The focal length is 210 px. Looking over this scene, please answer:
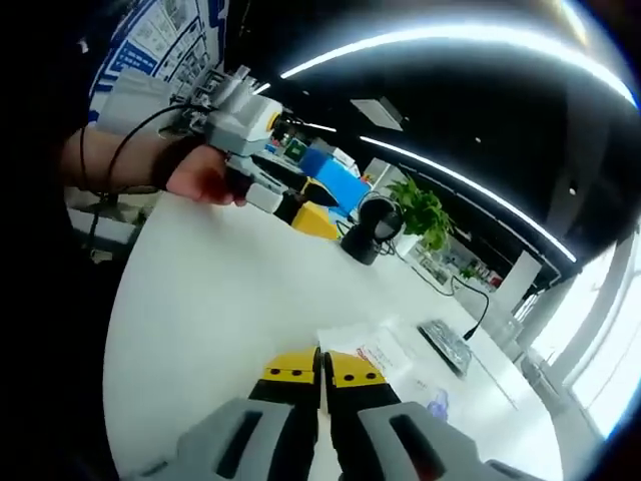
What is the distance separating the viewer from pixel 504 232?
3859 mm

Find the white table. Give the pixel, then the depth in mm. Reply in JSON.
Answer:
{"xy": [209, 301], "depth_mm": 121}

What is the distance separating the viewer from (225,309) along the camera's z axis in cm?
12.5

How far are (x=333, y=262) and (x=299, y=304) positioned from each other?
15.2 cm

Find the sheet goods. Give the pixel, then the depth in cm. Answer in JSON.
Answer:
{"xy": [386, 352], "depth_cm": 19.5}

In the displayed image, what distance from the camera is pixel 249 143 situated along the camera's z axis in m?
0.17

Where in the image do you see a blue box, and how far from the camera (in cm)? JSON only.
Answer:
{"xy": [336, 180], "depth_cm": 67.0}

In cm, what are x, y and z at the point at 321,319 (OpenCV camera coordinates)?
(-1.1, 6.5, 18.6)

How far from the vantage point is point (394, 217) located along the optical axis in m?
0.40

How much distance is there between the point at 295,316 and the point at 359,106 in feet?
14.92

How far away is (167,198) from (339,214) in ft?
2.05

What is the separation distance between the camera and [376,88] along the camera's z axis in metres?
2.88

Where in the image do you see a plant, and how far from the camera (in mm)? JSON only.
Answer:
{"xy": [421, 213], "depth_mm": 804}

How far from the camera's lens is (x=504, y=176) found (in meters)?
2.47

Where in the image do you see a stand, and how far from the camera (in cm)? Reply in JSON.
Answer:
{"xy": [373, 227], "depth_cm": 39.8}

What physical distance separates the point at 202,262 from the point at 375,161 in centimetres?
593.5

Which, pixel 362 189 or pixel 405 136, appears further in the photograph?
pixel 405 136

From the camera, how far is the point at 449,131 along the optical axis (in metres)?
2.69

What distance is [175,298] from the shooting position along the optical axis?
0.10 metres

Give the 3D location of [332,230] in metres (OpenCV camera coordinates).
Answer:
(-0.001, -0.016, 0.207)

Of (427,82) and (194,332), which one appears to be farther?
(427,82)

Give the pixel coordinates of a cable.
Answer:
[484,312]

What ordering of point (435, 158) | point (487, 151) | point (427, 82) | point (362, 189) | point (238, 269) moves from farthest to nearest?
point (435, 158), point (487, 151), point (427, 82), point (362, 189), point (238, 269)
